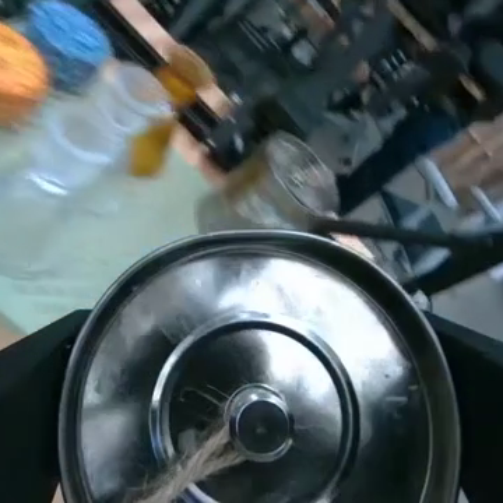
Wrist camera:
Check the distance from my fingertips to the shiny silver round tin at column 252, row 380. (Unit: cm)
-> 2.4 cm.
